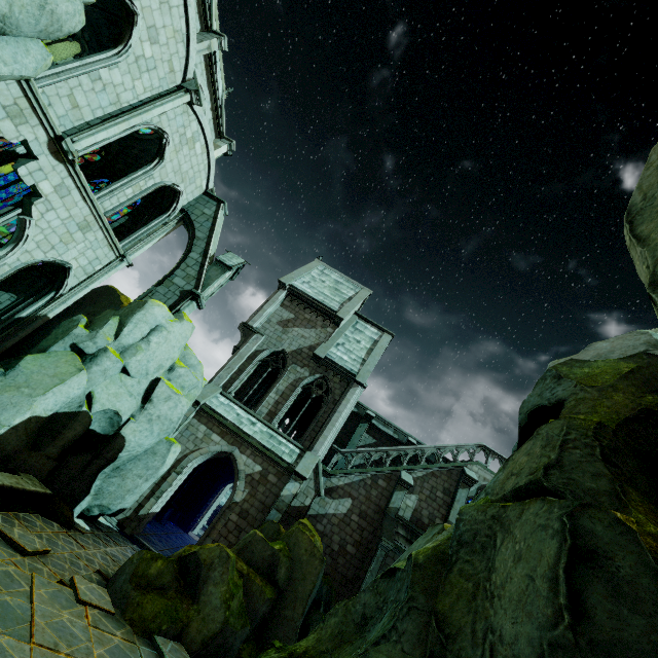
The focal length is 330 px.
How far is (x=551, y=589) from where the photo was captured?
2656 millimetres

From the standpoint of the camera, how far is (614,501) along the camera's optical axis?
11.1ft

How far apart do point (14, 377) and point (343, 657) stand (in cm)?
1214

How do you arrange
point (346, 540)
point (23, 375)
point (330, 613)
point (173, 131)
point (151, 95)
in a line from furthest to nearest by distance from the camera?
point (346, 540) → point (173, 131) → point (151, 95) → point (23, 375) → point (330, 613)

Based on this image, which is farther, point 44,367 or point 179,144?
point 179,144

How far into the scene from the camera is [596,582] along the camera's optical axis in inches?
99.2

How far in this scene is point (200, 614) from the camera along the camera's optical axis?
30.1 feet

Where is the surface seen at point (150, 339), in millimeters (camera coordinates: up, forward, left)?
(-447, 13609, 7379)

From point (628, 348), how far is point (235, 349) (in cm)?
1849

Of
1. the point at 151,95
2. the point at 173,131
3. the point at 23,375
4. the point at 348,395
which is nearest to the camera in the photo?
the point at 23,375

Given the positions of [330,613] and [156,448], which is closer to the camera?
[330,613]

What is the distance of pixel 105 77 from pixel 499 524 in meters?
17.6

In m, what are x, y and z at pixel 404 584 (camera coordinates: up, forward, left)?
(-3.68, 4.74, -1.09)

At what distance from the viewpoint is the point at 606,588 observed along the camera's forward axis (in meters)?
2.47

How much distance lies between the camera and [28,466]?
10375mm

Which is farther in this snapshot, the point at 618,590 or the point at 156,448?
the point at 156,448

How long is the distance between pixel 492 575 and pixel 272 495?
14.7 meters

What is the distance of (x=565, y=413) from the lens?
17.5 feet

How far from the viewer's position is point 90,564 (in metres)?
9.84

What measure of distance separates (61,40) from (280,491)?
30079 mm

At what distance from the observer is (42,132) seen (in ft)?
36.8

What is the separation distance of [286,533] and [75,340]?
1119 centimetres

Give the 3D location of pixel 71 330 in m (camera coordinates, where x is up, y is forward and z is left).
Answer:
(-0.06, 12.10, 9.47)
